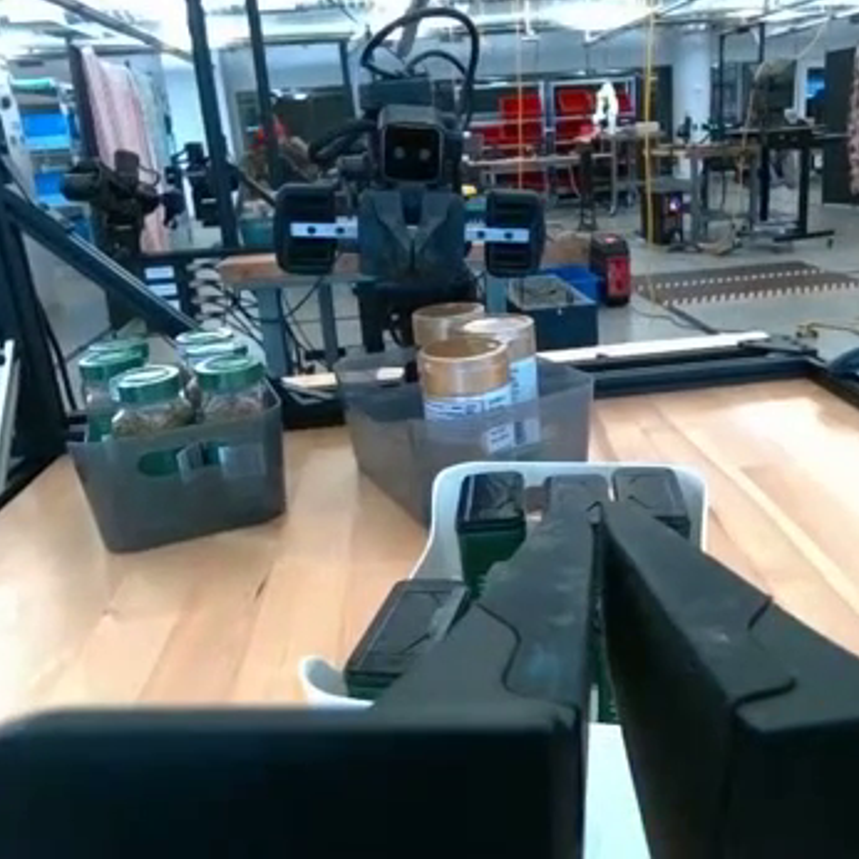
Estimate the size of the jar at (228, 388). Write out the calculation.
Physical size ≈ 4.2 cm
Opposite edges: (201, 391), (265, 385)
Size in the image = sqrt((265 - 201)^2 + (391 - 385)^2) = 64 px
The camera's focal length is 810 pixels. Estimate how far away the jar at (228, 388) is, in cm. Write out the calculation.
Distance from the camera = focal length * physical size / size in the image = 810 * 4.2 / 64 = 53.2 cm
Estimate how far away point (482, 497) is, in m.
0.38
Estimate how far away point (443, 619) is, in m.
0.28
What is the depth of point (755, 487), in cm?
54.2
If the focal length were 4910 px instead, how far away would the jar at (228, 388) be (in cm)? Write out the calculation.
Distance from the camera = focal length * physical size / size in the image = 4910 * 4.2 / 64 = 322.2 cm
